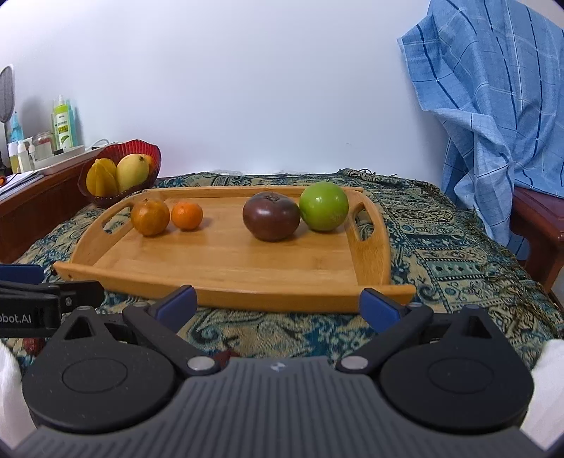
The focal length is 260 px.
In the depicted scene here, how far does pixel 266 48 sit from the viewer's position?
57.2 centimetres

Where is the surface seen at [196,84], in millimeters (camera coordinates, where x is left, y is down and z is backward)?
(228, -386, -624)

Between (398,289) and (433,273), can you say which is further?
(433,273)

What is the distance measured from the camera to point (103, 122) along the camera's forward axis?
2.239 feet

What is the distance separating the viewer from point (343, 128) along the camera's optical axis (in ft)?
2.13

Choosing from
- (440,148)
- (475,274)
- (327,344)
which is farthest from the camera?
(440,148)

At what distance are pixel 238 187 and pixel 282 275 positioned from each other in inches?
8.88

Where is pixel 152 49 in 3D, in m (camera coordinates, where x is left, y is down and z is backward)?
(0.371, -0.511, -0.578)

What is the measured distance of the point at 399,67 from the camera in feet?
1.82

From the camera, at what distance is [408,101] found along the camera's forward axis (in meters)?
0.59

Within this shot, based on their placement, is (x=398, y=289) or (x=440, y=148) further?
(x=440, y=148)

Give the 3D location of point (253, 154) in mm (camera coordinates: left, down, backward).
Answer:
(70, -192, -700)

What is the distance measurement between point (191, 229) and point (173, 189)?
0.15 m

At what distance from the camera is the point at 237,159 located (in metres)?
0.71

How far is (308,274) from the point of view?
0.24 m

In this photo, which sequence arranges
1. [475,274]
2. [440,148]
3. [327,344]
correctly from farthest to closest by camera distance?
[440,148] → [475,274] → [327,344]

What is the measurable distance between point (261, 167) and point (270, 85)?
0.23 meters

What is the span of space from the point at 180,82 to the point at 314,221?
0.60 m

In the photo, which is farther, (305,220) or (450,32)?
(450,32)

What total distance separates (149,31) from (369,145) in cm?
73.0

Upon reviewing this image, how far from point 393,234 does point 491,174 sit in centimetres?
29.3

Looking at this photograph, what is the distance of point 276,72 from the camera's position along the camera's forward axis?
0.60m

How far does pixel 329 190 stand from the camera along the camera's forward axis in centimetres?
29.4
